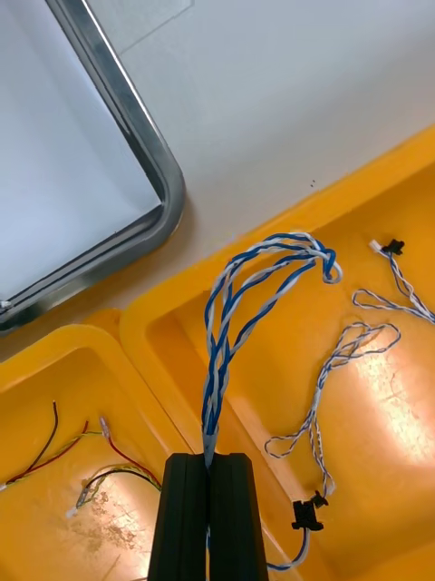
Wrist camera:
**Question:** Depth comparison between the surface at x=333, y=402 and the surface at x=172, y=95: which is farther?
**Answer:** The surface at x=333, y=402.

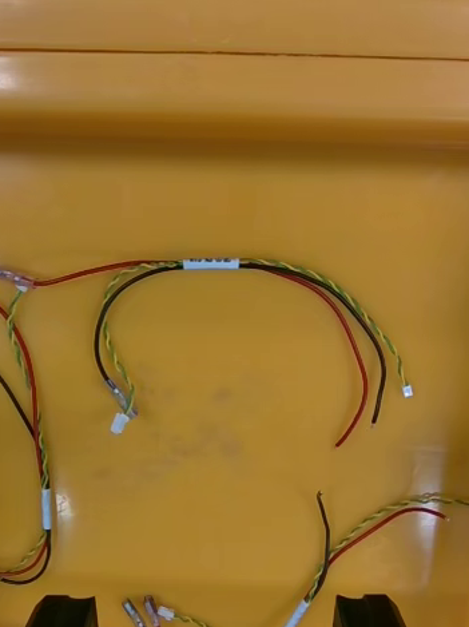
**Question:** Depth comparison between the surface at x=290, y=115 and the surface at x=239, y=480: which is farther?
**Answer:** The surface at x=239, y=480.

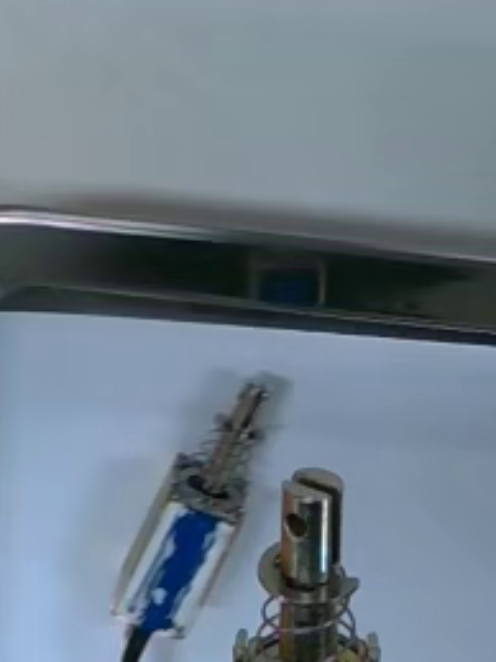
**Question:** Depth comparison between the surface at x=443, y=315 and the surface at x=354, y=456: which is farther?
**Answer:** The surface at x=354, y=456.

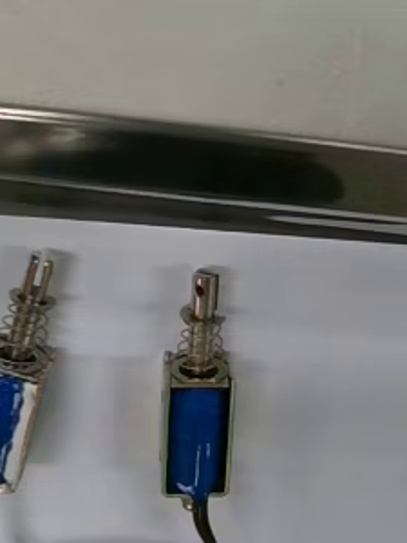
**Question:** Depth comparison between the surface at x=4, y=212 and the surface at x=371, y=419: which is farther?
**Answer:** The surface at x=371, y=419.

